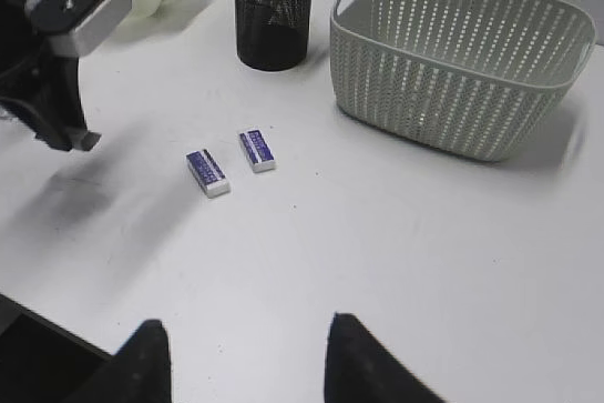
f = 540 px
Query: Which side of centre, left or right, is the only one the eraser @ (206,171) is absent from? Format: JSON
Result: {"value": "right"}
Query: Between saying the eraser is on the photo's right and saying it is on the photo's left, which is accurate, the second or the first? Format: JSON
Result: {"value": "the second"}
